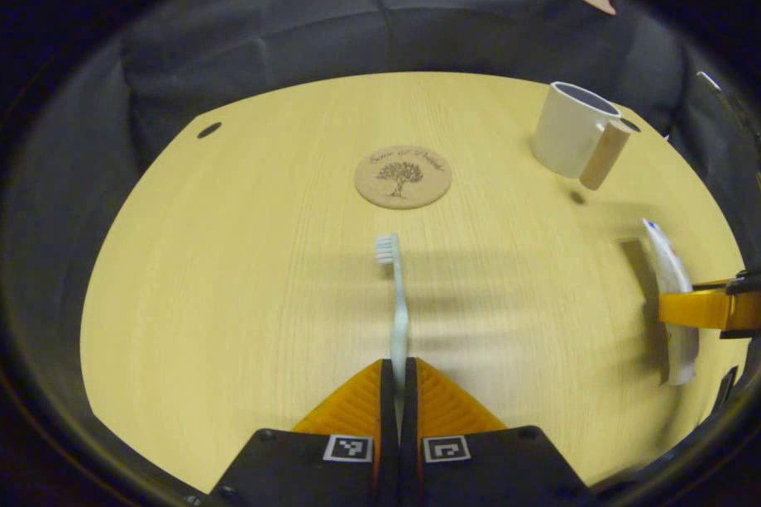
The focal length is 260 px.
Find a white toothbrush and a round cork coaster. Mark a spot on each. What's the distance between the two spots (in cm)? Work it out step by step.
White toothbrush: at (388, 257), depth ≈ 18.3 cm
Round cork coaster: at (403, 177), depth ≈ 25.3 cm
Gap in the image plane ≈ 9.2 cm
Depth gap = 25.3 − 18.3 = 7.0 cm
Total distance = √(gap in the image plane² + depth gap²) = √(9.2² + 7.0²) = 11.6 cm
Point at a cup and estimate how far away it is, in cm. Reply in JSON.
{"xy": [580, 140], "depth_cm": 20.7}
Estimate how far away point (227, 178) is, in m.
0.28
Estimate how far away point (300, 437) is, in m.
0.06
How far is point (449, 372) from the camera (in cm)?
16.3
